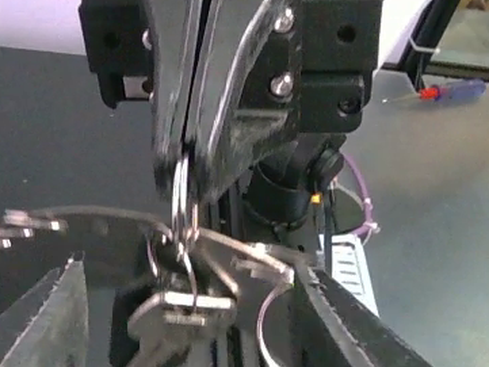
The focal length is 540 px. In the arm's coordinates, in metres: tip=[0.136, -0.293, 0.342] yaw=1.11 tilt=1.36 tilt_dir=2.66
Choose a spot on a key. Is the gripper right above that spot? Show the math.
Key: pixel (163, 317)
Where the gripper would land: (177, 352)
Offset right in the image ≈ -0.004 m
Offset up in the image ≈ 0.005 m
Image right, in the arm's axes = (cos(yaw), sin(yaw)) = (cos(1.11), sin(1.11)) = (0.445, 0.896)
Image up, in the arm's axes = (-sin(yaw), cos(yaw)) = (-0.896, 0.445)
Move = offset right × image right + offset up × image up = -0.004 × (0.445, 0.896) + 0.005 × (-0.896, 0.445) = (-0.006, -0.001) m
New position = tip + move = (0.136, -0.293) + (-0.006, -0.001) = (0.130, -0.294) m
Distance to move = √((-0.006)² + (-0.001)²) = 0.006 m
Lined up (within 0.02 m)? 0.006 < 0.02, so yes
